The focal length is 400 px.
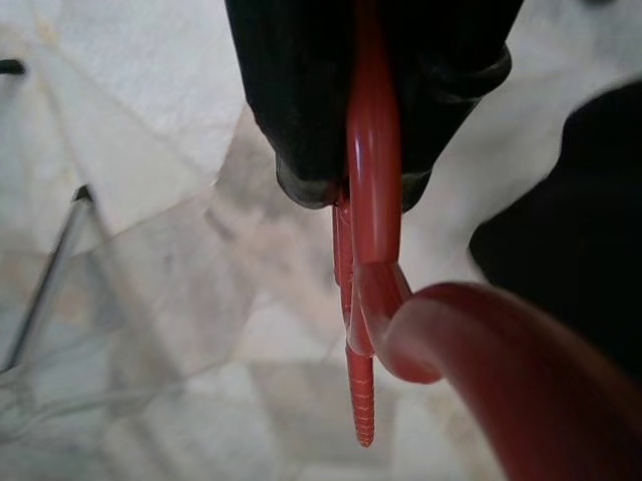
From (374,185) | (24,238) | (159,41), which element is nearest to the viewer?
(374,185)

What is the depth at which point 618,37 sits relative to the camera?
53.9 centimetres

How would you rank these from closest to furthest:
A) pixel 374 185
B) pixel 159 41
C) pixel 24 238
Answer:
pixel 374 185 < pixel 159 41 < pixel 24 238

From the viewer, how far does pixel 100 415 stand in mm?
874

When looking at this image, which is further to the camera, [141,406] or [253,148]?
[141,406]

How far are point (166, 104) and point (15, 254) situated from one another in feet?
1.556

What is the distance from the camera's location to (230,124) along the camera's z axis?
64.6cm

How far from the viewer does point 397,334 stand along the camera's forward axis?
0.216 feet

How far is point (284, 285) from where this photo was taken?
2.383 ft

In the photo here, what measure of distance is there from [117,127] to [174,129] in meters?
0.106

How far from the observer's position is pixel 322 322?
29.33 inches

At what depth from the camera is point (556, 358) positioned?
40mm

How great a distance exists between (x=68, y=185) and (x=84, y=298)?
0.230 meters

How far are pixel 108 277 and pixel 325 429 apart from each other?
0.535m

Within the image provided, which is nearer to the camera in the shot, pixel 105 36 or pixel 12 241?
pixel 105 36

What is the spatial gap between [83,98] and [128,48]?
4.90 inches

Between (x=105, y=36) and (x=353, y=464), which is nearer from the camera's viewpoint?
(x=105, y=36)

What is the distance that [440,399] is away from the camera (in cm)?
78.7

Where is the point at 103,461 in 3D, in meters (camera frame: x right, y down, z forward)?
(-0.503, 0.493, 0.907)

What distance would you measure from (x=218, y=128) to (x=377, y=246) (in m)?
0.644

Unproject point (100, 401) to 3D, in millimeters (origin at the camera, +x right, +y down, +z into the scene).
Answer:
(-485, 338, 864)

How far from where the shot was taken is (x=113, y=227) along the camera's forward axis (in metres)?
0.749

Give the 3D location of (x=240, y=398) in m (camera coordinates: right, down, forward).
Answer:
(-0.169, 0.312, 0.818)
